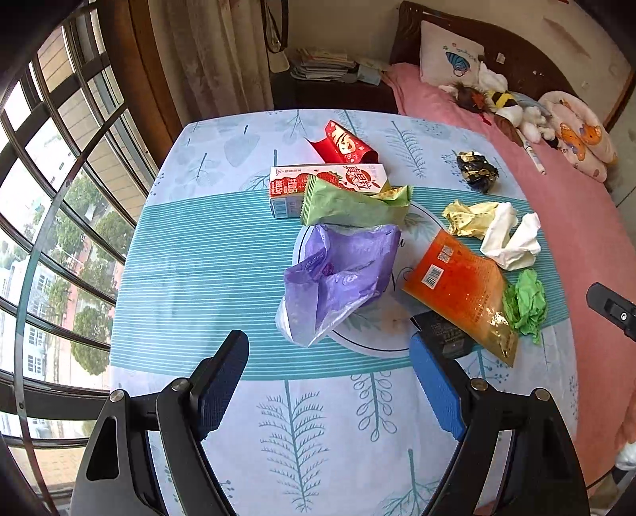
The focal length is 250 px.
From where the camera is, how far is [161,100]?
1.418 ft

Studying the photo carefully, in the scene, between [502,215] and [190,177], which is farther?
[190,177]

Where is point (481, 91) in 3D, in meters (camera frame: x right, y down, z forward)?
(0.654, -0.778, 0.672)

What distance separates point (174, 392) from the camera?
6.6cm

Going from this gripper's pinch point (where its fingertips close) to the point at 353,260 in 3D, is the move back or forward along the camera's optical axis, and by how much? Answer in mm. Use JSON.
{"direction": "forward", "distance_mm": 94}

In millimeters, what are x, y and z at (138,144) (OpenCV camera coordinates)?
(-561, -380, 480)

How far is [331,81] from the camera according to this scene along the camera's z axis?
31.23 inches

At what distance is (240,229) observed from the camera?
269 millimetres

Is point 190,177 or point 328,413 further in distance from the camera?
point 190,177

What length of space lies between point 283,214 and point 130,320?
0.227 meters

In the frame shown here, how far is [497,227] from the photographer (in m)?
0.235

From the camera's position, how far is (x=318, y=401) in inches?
7.91

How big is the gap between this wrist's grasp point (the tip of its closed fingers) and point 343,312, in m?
0.024

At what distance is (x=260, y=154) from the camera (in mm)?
323

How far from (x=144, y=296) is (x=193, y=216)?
0.119 metres

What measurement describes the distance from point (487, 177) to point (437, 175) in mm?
81

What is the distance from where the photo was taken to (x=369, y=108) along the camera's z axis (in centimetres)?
88.0

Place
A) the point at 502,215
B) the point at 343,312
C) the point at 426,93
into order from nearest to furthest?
the point at 343,312 < the point at 502,215 < the point at 426,93

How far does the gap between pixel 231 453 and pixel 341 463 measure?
10.5 cm

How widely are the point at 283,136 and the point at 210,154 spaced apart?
4.77 inches

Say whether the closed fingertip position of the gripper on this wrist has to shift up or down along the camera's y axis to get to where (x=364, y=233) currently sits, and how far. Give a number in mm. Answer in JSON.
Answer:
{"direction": "up", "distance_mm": 74}

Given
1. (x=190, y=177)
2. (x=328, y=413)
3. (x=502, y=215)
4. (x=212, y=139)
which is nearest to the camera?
(x=328, y=413)

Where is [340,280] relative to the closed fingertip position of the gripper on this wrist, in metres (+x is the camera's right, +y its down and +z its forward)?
(0.008, -0.030, 0.027)

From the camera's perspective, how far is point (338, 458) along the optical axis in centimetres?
17.8

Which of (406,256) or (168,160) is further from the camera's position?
(168,160)

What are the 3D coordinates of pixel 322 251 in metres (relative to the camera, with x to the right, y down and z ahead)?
(-0.005, -0.019, 0.217)

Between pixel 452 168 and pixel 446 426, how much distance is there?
389 mm
